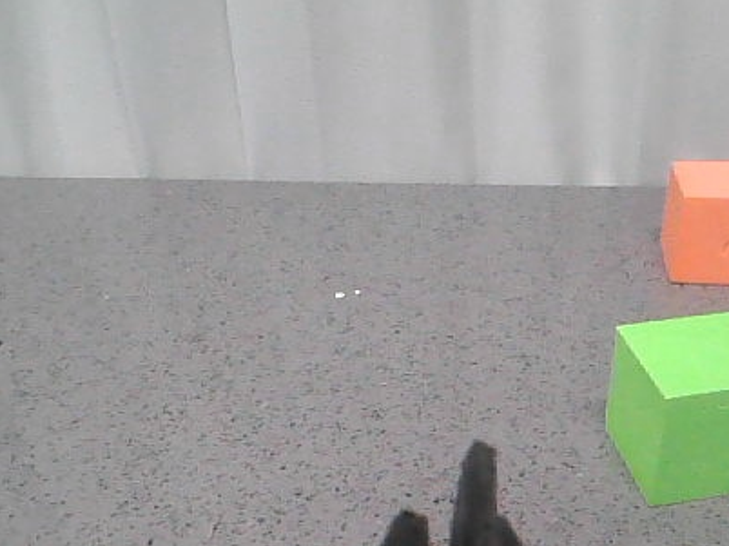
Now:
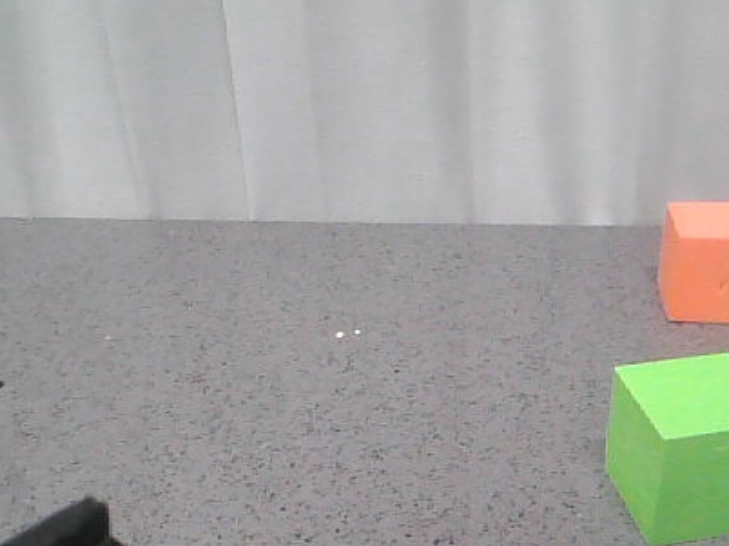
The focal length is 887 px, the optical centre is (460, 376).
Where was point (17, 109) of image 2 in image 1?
[11, 66]
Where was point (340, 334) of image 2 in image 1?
[339, 295]
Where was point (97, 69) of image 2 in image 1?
[91, 24]
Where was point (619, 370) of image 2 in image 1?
[620, 330]
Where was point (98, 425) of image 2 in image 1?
[97, 384]
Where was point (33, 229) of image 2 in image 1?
[29, 188]
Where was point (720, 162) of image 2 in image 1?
[725, 121]
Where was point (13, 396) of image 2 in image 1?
[11, 355]
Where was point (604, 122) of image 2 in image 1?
[608, 80]
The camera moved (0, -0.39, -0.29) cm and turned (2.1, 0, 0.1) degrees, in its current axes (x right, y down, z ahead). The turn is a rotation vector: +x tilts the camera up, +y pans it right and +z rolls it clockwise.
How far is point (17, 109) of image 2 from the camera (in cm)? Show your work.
Match in image 1: (11, 66)
Lens distortion: small
Corrected for the turn = (11, 66) rotated by (-2.1, 0, -0.1) degrees = (16, 103)
Disparity in y = 103 - 109 = -6 px, too small to triangulate
Estimated depth ~ 70.3 cm
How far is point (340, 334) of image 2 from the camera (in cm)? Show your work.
Match in image 1: (339, 295)
Lens distortion: small
Corrected for the turn = (339, 295) rotated by (-2.1, 0, -0.1) degrees = (339, 328)
Disparity in y = 328 - 334 = -6 px, too small to triangulate
Estimated depth ~ 57.4 cm
